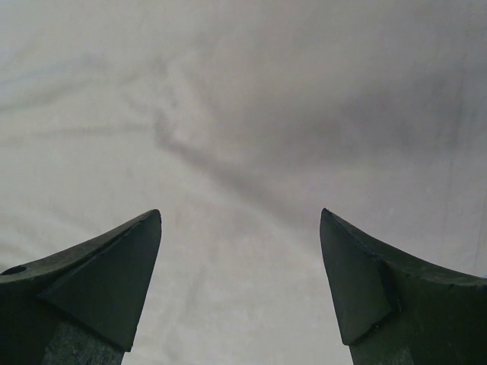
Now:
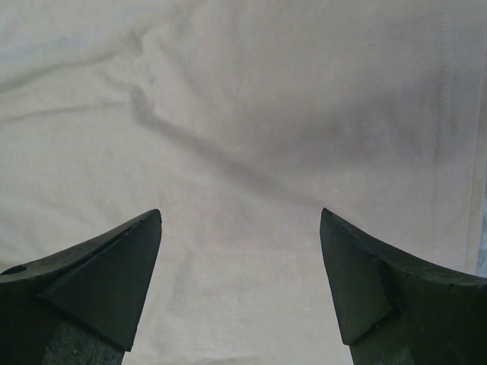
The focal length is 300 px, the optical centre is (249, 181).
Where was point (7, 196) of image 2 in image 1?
[28, 208]
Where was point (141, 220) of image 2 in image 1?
on the gripper
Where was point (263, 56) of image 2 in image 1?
[284, 87]
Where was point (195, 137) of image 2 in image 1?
[215, 160]
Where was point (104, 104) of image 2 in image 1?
[127, 126]
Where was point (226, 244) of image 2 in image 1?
[239, 262]
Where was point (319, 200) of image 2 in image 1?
hidden
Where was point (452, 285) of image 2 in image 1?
on the gripper
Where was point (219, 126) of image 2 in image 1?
[238, 151]
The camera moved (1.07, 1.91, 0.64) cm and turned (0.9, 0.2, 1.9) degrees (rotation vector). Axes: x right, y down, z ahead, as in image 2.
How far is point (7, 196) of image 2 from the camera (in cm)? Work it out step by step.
Match in image 1: (28, 208)
Lens distortion: small
With the camera's turn undone = (28, 208) rotated by (-0.9, -0.2, -1.9) degrees = (27, 220)
Disparity in y = 220 − 196 = 24 px
Pixels from centre = 220 − 181 = 39 px
Depth = (focal length × move down − pixels from centre × move ahead) / disparity = (300 × 1.91 − 39 × 0.64) / 24 = (573 − 24.96) / 24 = 548.04 / 24 = 22.8 cm
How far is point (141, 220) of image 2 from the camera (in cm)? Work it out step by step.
Match in image 1: it moves with the camera, so can't triangulate
Estimated depth ≈ 12.6 cm
